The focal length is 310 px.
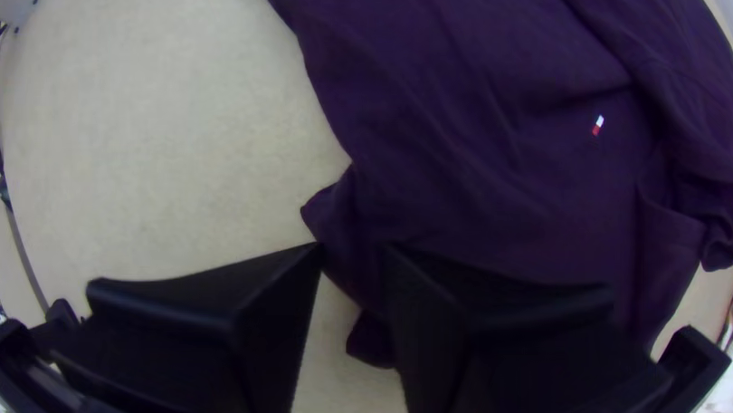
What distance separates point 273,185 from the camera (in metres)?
0.13

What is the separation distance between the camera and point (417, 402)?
6.9 cm

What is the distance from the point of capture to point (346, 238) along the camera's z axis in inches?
4.58

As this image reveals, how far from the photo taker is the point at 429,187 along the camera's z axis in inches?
4.57

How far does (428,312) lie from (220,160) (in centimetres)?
10.8

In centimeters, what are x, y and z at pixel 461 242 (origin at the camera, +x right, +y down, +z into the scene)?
(3.7, 1.5, 11.8)

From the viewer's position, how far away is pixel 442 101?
0.12 m

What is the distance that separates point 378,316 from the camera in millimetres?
121

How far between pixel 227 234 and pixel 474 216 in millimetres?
104

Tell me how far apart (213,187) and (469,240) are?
11.1 centimetres

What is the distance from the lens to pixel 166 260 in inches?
5.05

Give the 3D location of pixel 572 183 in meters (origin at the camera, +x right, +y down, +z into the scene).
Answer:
(0.093, -0.007, 0.118)

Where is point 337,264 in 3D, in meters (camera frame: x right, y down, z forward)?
(-0.011, 0.022, 0.117)

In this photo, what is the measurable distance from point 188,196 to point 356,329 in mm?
96

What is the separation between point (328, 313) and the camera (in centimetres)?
13.0

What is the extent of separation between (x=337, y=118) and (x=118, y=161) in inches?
4.76

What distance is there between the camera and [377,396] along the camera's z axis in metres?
0.13
